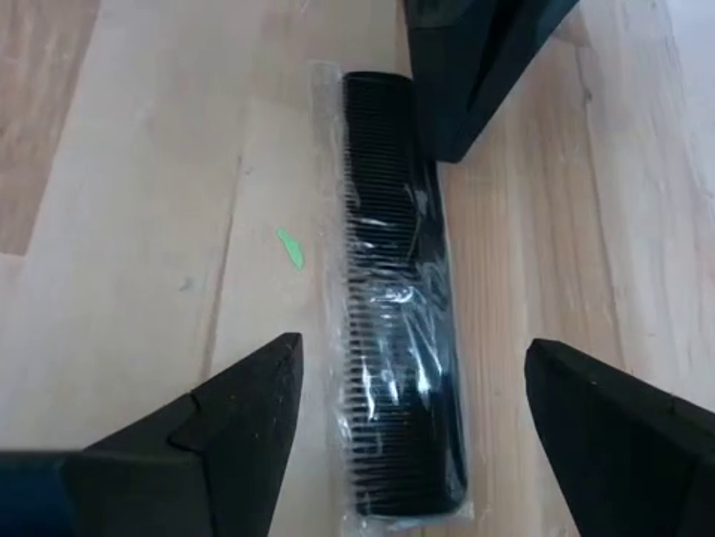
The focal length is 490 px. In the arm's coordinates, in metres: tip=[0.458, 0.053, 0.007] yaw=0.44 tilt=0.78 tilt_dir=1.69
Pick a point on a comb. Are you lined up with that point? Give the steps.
Comb: pixel (402, 402)
Spot straight below the gripper: (387, 366)
Error right in the image ≈ 0.004 m
Error up in the image ≈ -0.008 m
Image right, in the arm's axes = (cos(yaw), sin(yaw)) = (cos(0.44), sin(0.44)) = (0.905, 0.426)
Image up, in the arm's axes = (-sin(yaw), cos(yaw)) = (-0.426, 0.905)
Move = error right × image right + error up × image up = 0.004 × (0.905, 0.426) + (-0.008) × (-0.426, 0.905) = (0.007, -0.006) m
Goal = tip + move = (0.458, 0.053) + (0.007, -0.006) = (0.465, 0.047) m
Distance to move = √(0.007² + (-0.006)²) = 0.009 m
Lined up (within 0.02 m)? 0.009 < 0.02, so yes
